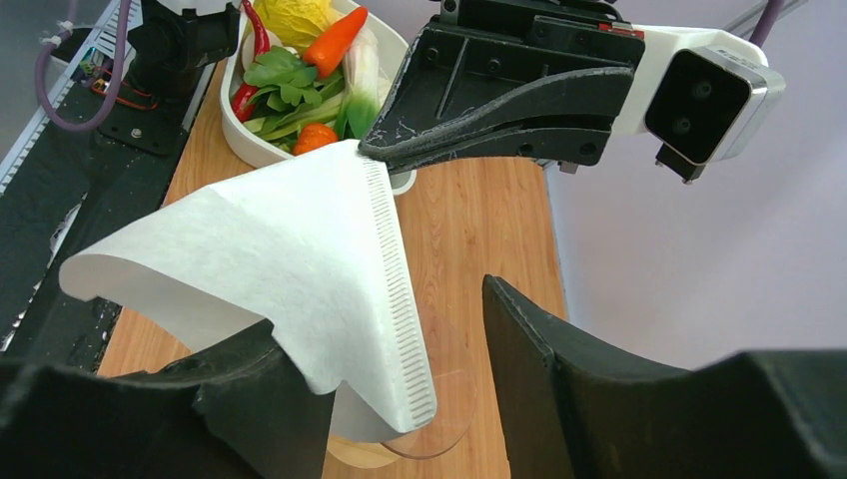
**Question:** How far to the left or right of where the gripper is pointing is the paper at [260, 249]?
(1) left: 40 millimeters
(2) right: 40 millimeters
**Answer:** 1

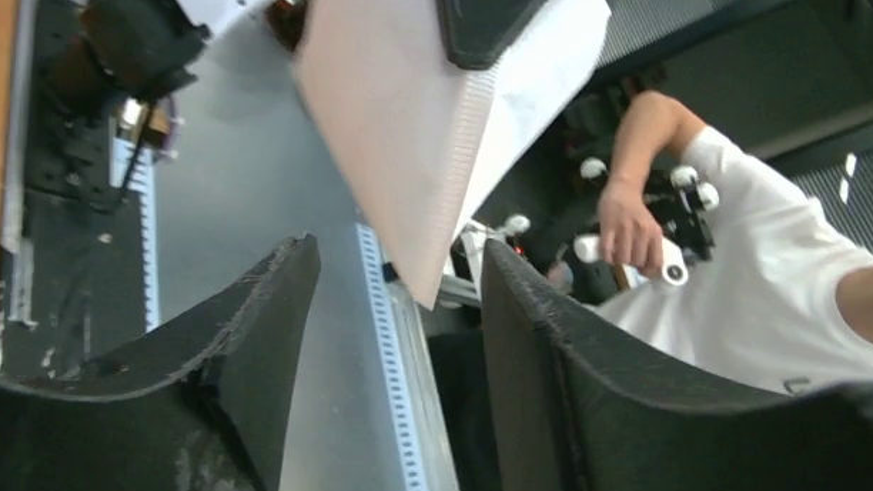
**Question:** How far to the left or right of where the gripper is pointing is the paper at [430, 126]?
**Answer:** Right: 10 millimeters

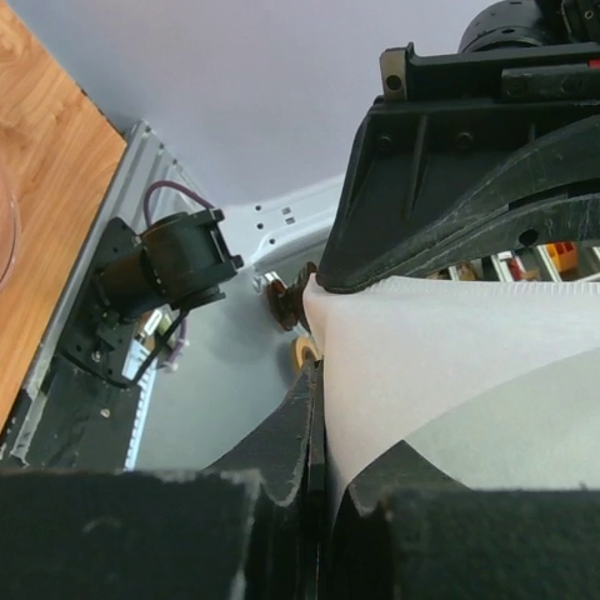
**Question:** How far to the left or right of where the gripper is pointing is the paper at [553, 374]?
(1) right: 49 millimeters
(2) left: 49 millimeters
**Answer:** 1

